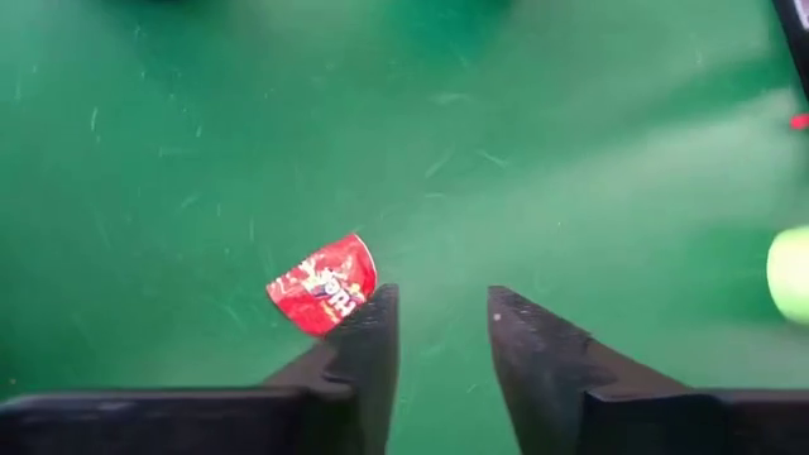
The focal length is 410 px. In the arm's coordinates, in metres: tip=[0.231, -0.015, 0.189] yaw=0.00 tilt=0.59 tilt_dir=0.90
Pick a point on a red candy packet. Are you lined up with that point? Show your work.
Red candy packet: pixel (326, 286)
Where the gripper would land: (317, 285)
Offset right in the image ≈ 0.007 m
Offset up in the image ≈ 0.000 m
Image right, in the arm's axes = (cos(yaw), sin(yaw)) = (cos(0.00), sin(0.00)) = (1.000, 0.000)
Image up, in the arm's axes = (-sin(yaw), cos(yaw)) = (0.000, 1.000)
Move = offset right × image right + offset up × image up = 0.007 × (1.000, 0.000) + 0.000 × (0.000, 1.000) = (0.007, 0.000) m
New position = tip + move = (0.231, -0.015) + (0.007, 0.000) = (0.238, -0.015) m
Distance to move = √(0.007² + 0.000²) = 0.007 m
Lined up (within 0.02 m)? 0.007 < 0.02, so yes
